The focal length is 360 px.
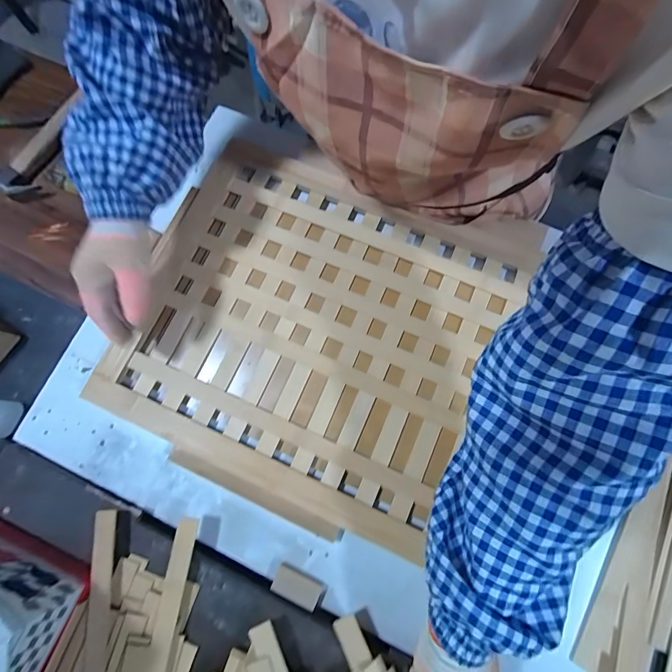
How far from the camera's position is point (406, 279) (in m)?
0.464

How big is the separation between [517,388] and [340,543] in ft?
0.956

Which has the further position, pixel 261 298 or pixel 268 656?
pixel 261 298

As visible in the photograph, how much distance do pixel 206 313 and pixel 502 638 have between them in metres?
0.423

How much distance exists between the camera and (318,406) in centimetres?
43.2

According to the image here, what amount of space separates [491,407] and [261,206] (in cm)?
39.0

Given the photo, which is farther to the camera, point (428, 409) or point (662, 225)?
point (428, 409)

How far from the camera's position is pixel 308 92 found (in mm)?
253

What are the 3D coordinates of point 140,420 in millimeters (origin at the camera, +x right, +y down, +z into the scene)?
(-230, 99, 427)

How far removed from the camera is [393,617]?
1.267 feet

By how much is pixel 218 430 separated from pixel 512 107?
405mm

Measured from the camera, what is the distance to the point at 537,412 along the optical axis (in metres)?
0.225

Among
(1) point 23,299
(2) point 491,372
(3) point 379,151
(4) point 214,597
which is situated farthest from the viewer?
(1) point 23,299

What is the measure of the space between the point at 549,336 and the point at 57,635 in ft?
1.663

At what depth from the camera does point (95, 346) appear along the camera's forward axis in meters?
0.473

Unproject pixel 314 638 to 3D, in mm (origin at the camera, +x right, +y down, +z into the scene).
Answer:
(-23, 312, 376)

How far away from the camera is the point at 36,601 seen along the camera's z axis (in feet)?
1.047

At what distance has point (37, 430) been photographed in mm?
450

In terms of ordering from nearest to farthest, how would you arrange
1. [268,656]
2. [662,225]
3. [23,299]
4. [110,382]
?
[662,225], [268,656], [110,382], [23,299]

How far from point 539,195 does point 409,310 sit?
21.1 cm

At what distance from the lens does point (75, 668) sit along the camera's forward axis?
1.187 feet

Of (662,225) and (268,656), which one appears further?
(268,656)

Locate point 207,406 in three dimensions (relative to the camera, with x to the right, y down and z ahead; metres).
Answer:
(-0.154, 0.084, 0.437)
